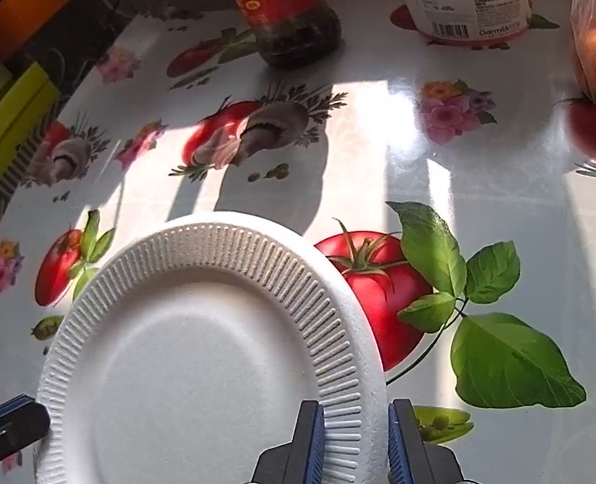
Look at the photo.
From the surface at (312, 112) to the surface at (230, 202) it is 77 millimetres.
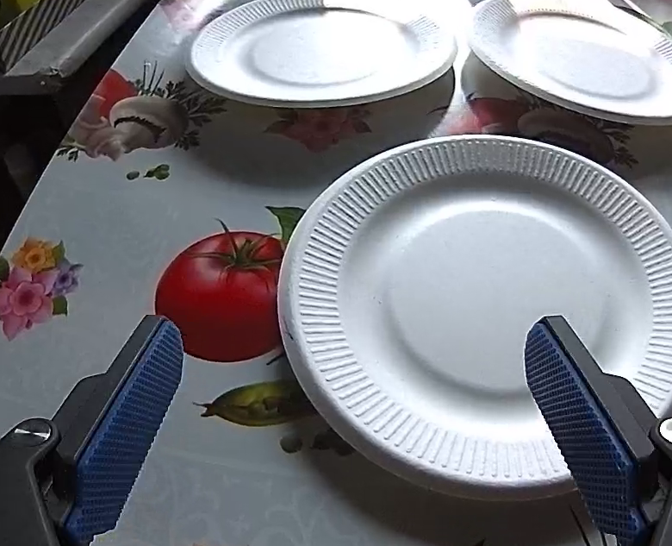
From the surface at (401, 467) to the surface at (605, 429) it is 97 millimetres.
